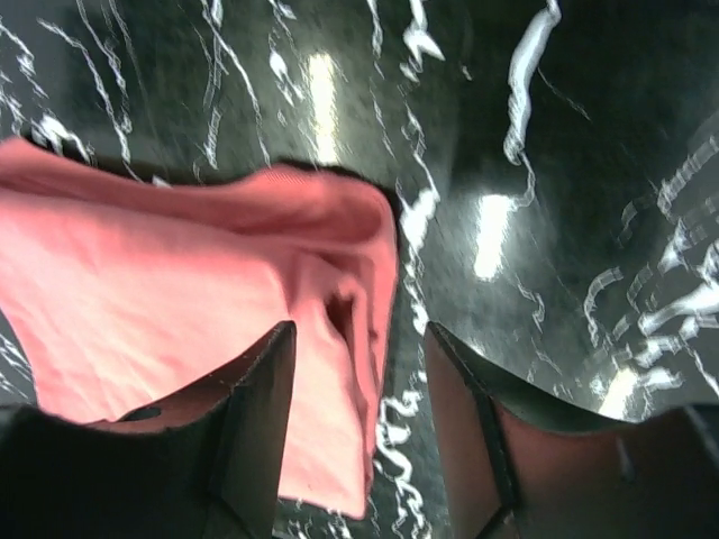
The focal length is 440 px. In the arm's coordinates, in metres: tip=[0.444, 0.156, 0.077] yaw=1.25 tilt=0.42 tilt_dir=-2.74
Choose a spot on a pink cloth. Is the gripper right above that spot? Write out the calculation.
Pink cloth: at (138, 285)
Going straight down, the gripper lands at: (396, 251)
Offset right in the image ≈ -0.128 m
Offset up in the image ≈ -0.026 m
Image right, in the arm's axes = (cos(yaw), sin(yaw)) = (cos(1.25), sin(1.25)) = (0.315, 0.949)
Image up, in the arm's axes = (-sin(yaw), cos(yaw)) = (-0.949, 0.315)
Move = offset right × image right + offset up × image up = -0.128 × (0.315, 0.949) + (-0.026) × (-0.949, 0.315) = (-0.016, -0.130) m
Goal = tip + move = (0.444, 0.156) + (-0.016, -0.130) = (0.428, 0.026) m
Length of the move = √((-0.016)² + (-0.130)²) = 0.131 m
Lined up (within 0.02 m)? 0.131 ≥ 0.02, so no
